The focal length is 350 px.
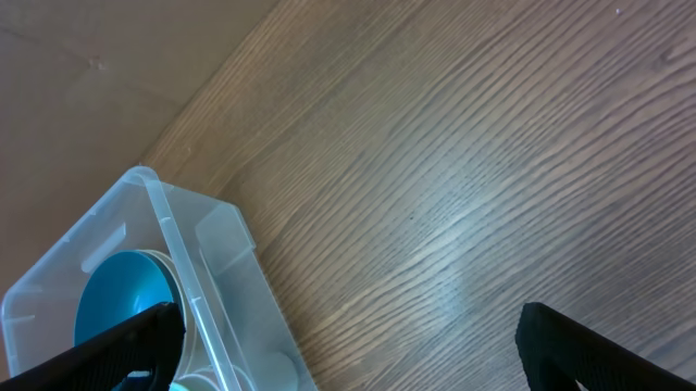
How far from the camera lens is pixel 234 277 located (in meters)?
0.433

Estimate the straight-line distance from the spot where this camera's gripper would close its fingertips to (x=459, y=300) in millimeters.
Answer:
265

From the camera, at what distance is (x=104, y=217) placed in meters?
0.386

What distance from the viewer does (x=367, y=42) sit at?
0.409 metres

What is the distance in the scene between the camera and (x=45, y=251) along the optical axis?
1.965 ft

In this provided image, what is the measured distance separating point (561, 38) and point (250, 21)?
0.375m

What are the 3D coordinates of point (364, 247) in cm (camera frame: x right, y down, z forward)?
(2.1, 5.6, 37.6)

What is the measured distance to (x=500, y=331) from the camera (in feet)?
1.020

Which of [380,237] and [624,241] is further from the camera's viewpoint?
[380,237]

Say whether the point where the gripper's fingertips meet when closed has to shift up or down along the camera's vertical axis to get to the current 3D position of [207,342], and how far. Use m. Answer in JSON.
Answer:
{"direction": "down", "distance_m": 0.081}

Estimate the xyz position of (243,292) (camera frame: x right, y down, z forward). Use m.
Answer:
(-0.123, 0.119, 0.426)

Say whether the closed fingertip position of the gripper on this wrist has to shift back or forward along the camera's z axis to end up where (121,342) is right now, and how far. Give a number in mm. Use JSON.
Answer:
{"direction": "back", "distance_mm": 23}

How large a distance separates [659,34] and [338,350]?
16.13 inches

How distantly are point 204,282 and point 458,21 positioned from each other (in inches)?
14.11

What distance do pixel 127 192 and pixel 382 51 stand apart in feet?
1.036

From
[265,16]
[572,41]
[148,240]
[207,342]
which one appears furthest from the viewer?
[265,16]

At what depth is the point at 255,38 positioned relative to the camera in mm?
484

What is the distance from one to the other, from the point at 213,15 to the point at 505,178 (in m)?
0.398

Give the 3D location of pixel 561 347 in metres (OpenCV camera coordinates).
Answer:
(0.047, 0.033, 0.075)

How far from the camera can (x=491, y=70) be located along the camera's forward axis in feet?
1.135

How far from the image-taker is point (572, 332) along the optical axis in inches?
2.88

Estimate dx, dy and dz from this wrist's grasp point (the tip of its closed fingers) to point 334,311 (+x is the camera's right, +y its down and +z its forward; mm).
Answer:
(-11, 91, 285)

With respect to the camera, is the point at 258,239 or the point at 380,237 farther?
the point at 258,239

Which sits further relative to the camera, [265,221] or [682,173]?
[265,221]

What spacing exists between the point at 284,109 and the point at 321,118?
0.188ft

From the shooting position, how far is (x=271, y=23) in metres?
0.476

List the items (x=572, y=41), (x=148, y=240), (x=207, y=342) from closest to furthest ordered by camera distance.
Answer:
(x=207, y=342) → (x=572, y=41) → (x=148, y=240)
